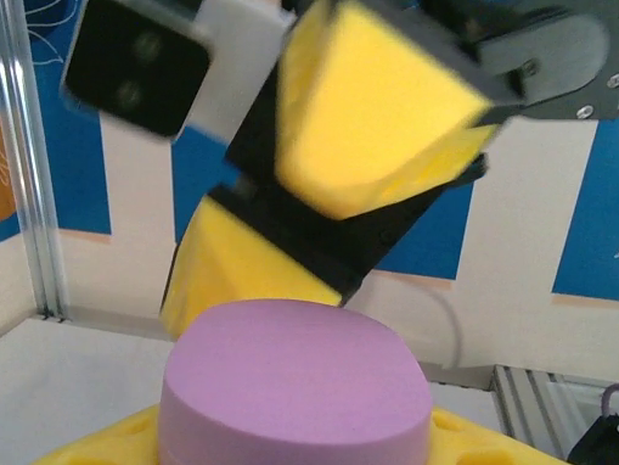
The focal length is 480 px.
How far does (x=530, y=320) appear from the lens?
0.668 metres

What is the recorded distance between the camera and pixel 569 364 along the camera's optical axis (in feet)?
2.223

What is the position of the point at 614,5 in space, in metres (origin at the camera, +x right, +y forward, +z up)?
(0.125, 0.206, 0.093)

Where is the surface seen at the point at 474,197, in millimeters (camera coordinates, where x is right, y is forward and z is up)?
(212, 628, 44)

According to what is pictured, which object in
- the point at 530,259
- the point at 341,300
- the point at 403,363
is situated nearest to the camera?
the point at 403,363

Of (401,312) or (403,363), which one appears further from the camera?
(401,312)

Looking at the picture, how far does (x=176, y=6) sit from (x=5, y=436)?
1.800ft

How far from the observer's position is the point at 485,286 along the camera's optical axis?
663 mm

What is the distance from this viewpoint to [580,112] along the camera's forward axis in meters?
0.218

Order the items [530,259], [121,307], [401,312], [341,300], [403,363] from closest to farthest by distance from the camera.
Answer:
[403,363] → [341,300] → [530,259] → [401,312] → [121,307]

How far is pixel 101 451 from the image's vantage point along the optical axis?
0.231 ft

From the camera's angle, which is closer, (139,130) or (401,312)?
(139,130)

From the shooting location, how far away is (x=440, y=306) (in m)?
0.685

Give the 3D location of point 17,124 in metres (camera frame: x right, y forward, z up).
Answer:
(-0.429, 0.685, 0.159)

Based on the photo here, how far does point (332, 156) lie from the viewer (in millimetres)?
84

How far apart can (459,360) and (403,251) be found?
191 millimetres

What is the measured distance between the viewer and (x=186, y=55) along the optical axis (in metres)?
0.154

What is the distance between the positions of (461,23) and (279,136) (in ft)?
0.339

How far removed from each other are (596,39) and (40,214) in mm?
768

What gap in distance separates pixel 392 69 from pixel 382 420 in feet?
0.198

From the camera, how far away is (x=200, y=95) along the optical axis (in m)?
0.176

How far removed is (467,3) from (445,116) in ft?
0.470
